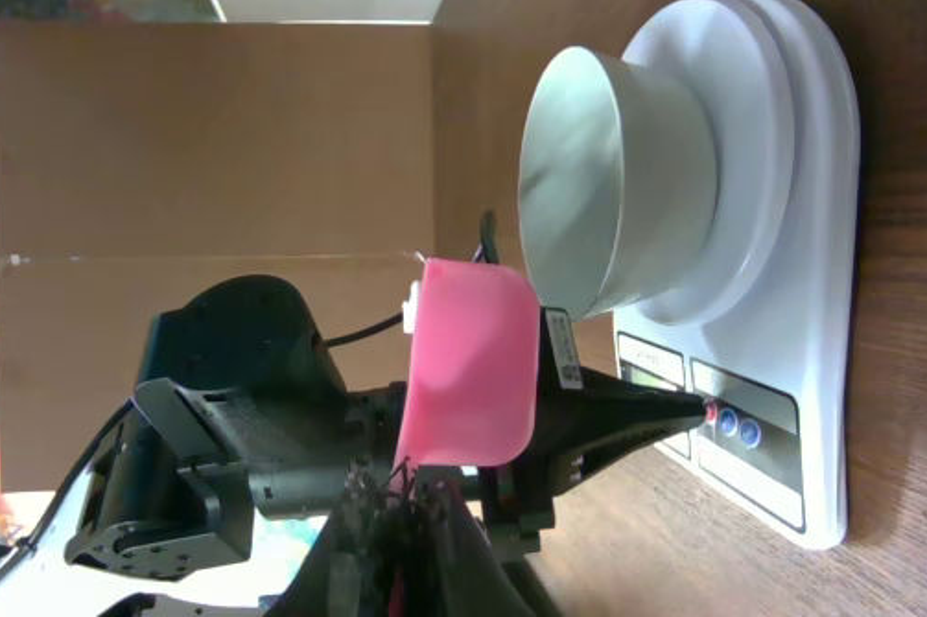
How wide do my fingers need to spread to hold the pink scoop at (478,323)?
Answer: Roughly 23 millimeters.
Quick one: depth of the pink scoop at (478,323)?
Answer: Roughly 110 millimeters.
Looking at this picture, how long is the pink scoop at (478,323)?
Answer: Roughly 37 millimeters.
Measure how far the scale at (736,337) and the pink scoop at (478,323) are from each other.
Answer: Roughly 186 millimeters.
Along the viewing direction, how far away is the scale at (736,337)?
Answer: Roughly 249 millimeters.
